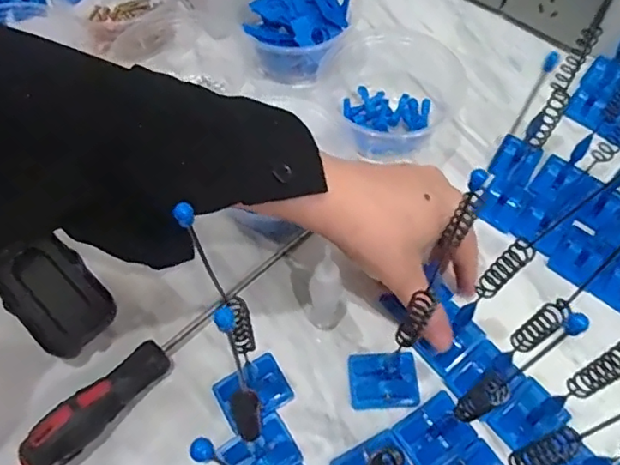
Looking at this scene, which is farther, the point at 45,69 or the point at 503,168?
the point at 503,168

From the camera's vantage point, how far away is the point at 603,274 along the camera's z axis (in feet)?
1.308

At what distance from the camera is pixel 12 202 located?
284 mm

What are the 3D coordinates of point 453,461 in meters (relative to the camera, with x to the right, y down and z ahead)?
(0.087, 0.138, 0.345)

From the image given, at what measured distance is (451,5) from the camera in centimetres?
55.1

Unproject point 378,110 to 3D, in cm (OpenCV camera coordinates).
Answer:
(6.0, -10.7, 46.9)

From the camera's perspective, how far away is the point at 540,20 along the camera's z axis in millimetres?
513

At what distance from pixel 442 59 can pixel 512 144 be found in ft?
0.365

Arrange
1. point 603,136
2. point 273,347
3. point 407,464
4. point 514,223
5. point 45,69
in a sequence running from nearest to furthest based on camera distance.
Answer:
point 45,69, point 407,464, point 273,347, point 514,223, point 603,136

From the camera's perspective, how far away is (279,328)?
395mm

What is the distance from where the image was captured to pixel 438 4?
0.552 m

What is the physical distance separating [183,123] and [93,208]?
0.230 ft

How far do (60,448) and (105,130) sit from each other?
7.39 inches

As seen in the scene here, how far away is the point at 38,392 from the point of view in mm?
371

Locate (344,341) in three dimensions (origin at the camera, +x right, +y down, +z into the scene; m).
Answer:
(0.024, 0.075, 0.390)

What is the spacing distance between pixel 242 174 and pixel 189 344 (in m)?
0.133

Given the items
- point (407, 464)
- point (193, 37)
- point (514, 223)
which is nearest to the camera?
point (407, 464)

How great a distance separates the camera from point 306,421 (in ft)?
1.198

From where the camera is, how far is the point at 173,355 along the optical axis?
385mm

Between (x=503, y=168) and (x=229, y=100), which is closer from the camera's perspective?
(x=229, y=100)

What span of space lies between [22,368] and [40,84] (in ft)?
0.706

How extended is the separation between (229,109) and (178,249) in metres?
0.096

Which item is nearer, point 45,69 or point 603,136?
point 45,69
